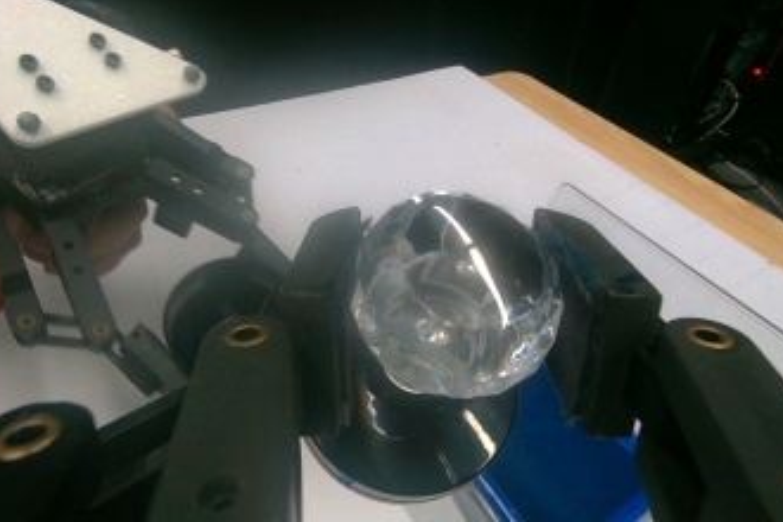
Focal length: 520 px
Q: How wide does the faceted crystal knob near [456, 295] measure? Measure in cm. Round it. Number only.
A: 3
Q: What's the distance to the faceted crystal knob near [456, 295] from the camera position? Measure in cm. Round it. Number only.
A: 8
